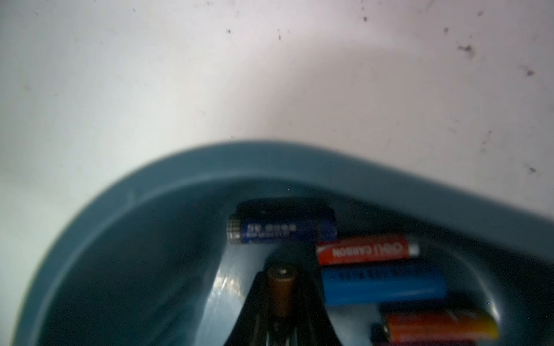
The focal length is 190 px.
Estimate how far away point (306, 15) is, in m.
0.085
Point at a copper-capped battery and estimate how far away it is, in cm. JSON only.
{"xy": [281, 273], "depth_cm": 8.4}
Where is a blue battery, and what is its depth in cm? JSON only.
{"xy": [402, 281], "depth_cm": 7.8}
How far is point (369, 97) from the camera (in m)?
0.085
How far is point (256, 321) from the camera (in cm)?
6.7
